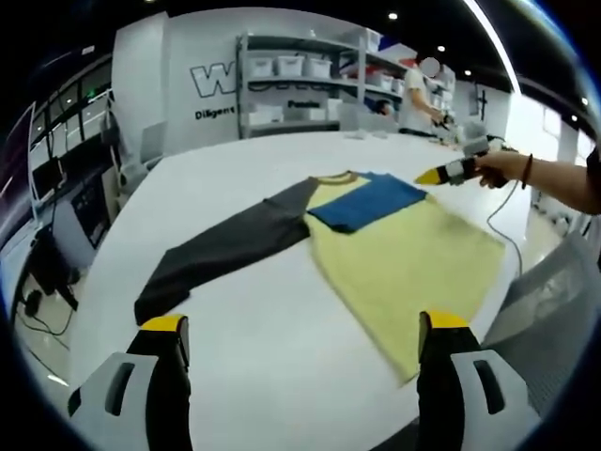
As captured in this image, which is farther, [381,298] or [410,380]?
[381,298]

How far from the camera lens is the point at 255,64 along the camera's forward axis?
1565 mm

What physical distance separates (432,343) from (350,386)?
108mm

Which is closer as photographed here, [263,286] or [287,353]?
[287,353]

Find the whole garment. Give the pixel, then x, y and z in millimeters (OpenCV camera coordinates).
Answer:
(376, 244), at (106, 29, 282)

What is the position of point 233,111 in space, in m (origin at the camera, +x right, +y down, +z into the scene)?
(-0.934, -1.489, 2.192)

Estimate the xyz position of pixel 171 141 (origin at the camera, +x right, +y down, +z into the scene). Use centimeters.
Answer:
(-169.6, -106.4, 196.1)

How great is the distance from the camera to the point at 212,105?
2022 millimetres

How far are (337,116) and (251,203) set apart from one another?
2398mm

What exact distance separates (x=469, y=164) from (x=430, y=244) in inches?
7.10

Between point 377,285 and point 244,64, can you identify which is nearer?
point 377,285

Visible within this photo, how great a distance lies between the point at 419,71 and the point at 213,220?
7.401 feet

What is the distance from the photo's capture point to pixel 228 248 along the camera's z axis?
10.59 inches

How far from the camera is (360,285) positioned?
0.22 metres

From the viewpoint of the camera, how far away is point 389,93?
7.680ft

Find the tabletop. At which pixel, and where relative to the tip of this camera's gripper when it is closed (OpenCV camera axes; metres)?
(244, 178), offset (-0.154, -0.171, 0.371)

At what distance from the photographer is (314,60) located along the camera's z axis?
1709mm

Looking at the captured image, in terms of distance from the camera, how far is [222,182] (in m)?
0.48

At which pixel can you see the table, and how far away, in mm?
(244, 310), 194 mm

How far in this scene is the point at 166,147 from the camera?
1964mm
